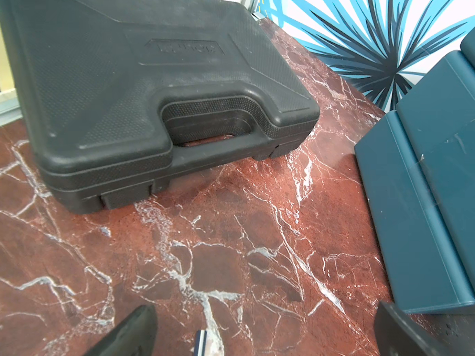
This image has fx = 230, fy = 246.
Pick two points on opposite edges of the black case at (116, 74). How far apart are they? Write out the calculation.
Physical span ≈ 22.9 cm
Edges: (19, 101), (265, 34)
Span in the image = √((265 − 19)² + (101 − 34)²) = 255 px
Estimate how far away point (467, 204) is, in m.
0.186
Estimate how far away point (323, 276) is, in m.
0.223
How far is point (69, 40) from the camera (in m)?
0.161
